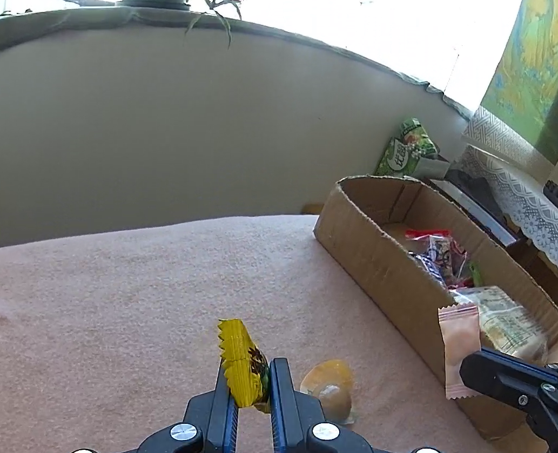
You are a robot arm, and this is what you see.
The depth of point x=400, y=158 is 0.894 m.
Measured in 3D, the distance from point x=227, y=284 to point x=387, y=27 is 1.639 m.
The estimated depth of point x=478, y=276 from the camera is 0.321 m.
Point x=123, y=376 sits 0.160 m from the camera.
